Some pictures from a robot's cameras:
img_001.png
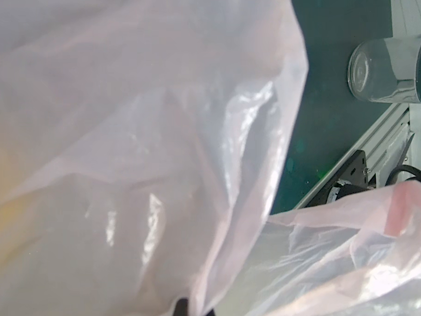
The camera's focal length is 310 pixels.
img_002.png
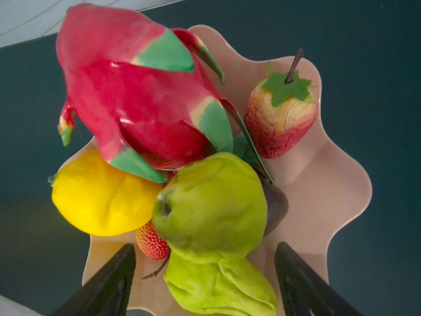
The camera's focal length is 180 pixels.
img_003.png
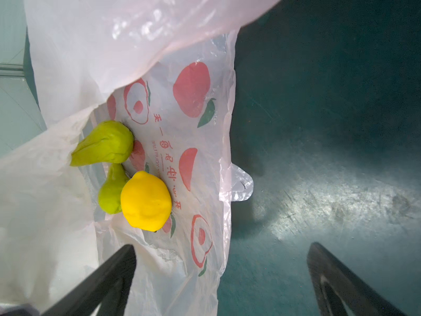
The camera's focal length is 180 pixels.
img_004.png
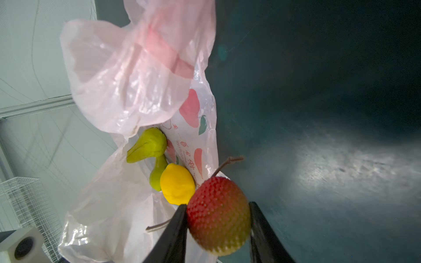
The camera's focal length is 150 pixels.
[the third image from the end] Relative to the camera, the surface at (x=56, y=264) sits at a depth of nine inches.
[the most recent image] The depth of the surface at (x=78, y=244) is eight inches.
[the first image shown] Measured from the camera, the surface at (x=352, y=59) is eighteen inches away.
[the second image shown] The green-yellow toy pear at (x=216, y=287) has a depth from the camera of five inches.
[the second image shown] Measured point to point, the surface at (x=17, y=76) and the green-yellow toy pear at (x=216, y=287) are fifteen inches apart.
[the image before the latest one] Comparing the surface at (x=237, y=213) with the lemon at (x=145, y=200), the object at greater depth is the lemon at (x=145, y=200).
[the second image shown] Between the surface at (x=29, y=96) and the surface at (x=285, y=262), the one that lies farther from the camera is the surface at (x=29, y=96).
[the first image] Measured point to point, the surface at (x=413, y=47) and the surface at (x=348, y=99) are four inches apart.
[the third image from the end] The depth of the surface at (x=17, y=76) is ten inches.
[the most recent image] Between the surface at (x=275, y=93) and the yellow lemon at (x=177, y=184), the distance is ten inches.
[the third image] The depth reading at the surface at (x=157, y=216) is ten inches.
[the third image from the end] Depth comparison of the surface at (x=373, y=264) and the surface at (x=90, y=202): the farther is the surface at (x=373, y=264).
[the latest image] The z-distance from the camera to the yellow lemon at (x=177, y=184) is twelve inches.
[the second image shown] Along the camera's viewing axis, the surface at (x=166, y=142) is four inches out.
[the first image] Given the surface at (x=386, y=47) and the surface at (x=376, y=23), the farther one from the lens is the surface at (x=376, y=23).
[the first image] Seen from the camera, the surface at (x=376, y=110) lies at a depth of twenty-one inches.
